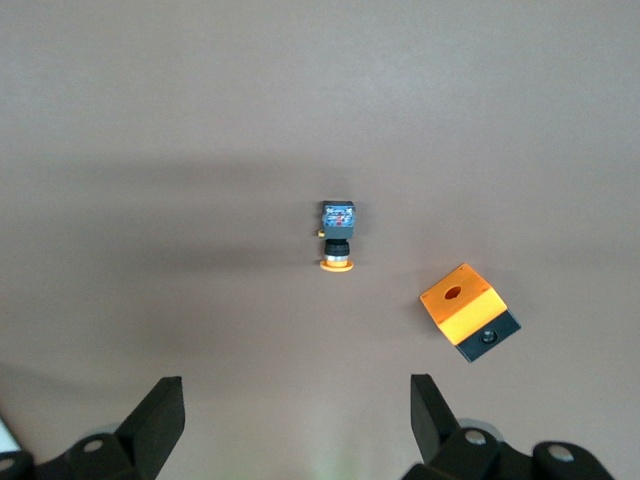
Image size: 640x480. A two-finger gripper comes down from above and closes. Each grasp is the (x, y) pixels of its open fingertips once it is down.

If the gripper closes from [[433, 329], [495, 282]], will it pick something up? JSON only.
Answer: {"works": true}

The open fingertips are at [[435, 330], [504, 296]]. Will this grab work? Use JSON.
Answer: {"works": true}

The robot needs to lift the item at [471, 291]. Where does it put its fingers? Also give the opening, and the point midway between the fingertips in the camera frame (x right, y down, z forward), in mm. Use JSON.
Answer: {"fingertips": [[438, 336], [502, 290]], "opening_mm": 90, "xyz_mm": [170, 84, 445]}

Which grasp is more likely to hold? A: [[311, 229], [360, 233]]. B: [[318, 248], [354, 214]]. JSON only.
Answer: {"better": "A", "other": "finger_hits_object"}

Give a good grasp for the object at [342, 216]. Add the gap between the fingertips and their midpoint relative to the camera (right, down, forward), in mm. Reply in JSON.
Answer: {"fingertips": [[313, 233], [359, 233]], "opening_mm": 53, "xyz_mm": [17, -9, 449]}

